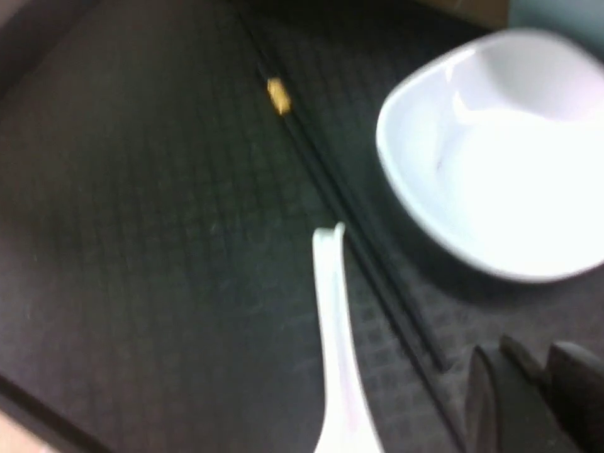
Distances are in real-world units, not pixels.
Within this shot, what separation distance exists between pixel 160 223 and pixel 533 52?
0.213m

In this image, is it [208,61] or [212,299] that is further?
[208,61]

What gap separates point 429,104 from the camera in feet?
0.971

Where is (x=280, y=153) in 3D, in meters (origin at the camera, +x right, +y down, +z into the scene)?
(-0.012, -0.040, 0.315)

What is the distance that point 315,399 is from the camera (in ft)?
0.844

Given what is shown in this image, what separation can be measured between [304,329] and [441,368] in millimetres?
66

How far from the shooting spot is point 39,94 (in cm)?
34.5

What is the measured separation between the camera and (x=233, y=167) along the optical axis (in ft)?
1.033

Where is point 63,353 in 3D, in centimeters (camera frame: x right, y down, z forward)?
(-11.4, 6.1, 27.7)

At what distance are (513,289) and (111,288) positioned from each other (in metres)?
0.198

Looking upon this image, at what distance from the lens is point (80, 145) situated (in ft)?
1.078

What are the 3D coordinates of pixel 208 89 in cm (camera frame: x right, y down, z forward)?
(-5.5, -8.0, 33.7)

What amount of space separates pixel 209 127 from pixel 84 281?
4.24 inches

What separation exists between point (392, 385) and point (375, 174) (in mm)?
110

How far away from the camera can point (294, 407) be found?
25.7cm

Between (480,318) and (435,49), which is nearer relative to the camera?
(480,318)

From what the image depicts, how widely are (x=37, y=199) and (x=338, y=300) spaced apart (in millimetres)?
174

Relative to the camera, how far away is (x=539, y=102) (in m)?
0.296

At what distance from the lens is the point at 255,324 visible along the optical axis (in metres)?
0.275

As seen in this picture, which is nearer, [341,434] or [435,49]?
[341,434]

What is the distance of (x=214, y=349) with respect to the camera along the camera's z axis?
10.68 inches
